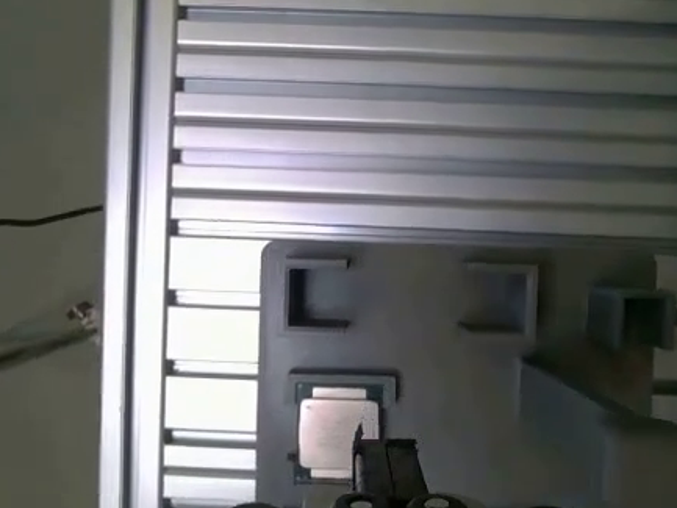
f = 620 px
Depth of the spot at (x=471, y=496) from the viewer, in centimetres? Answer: 33.8 cm
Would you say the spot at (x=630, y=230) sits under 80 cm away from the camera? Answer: yes
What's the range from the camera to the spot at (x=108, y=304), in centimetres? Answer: 34.7 cm
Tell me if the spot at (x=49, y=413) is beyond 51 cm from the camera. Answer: yes
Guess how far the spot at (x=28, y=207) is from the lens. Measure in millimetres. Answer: 1194 mm
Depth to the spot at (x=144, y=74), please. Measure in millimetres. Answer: 351 mm
